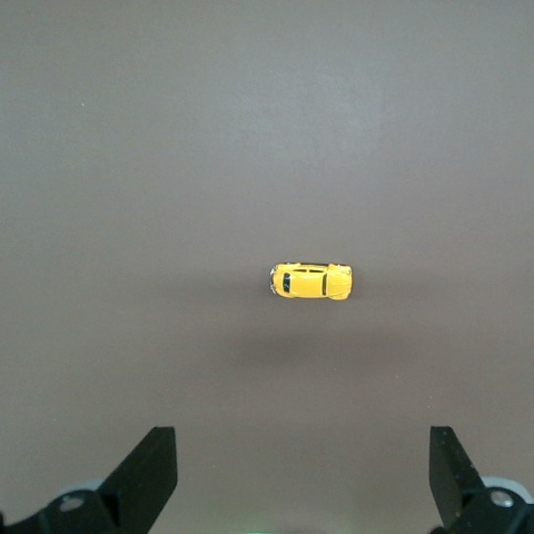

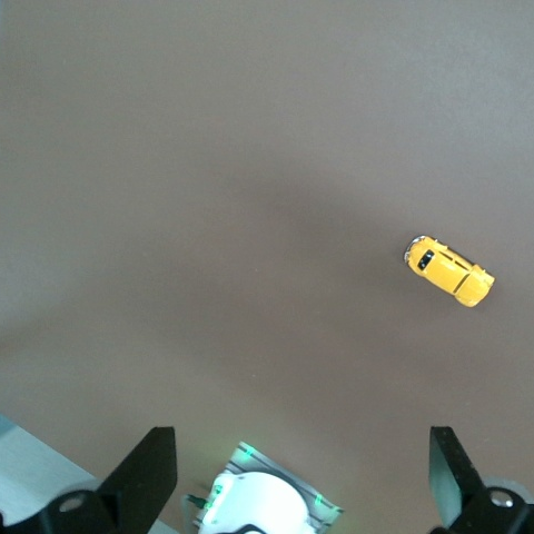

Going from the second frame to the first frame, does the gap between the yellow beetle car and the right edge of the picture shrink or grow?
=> Grow.
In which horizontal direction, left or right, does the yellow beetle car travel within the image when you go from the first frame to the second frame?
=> Right.
